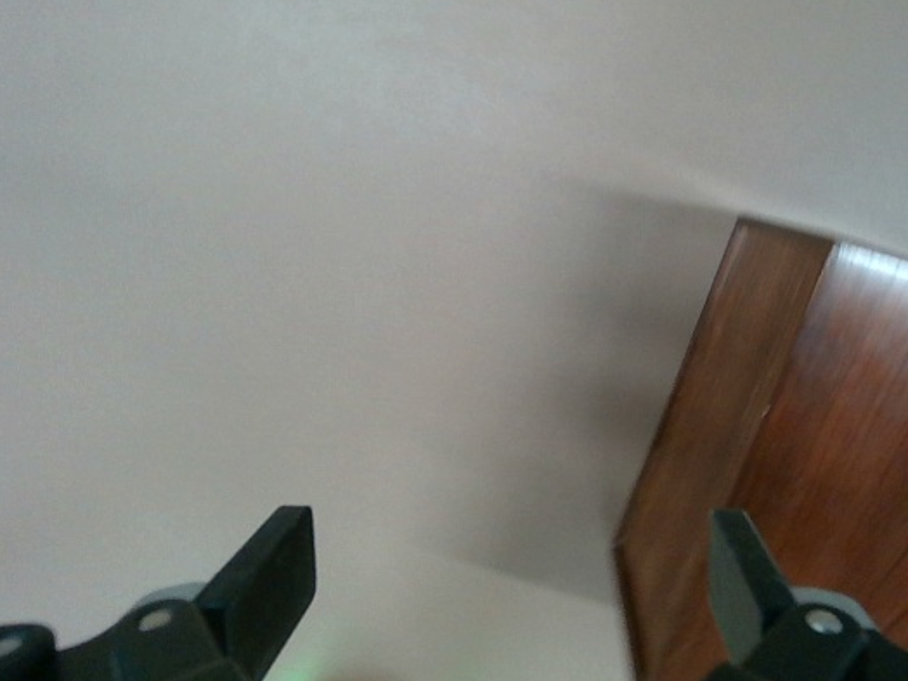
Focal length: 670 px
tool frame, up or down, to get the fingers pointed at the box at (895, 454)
down
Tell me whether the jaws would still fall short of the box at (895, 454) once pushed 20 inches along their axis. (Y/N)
N
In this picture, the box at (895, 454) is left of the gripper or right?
right
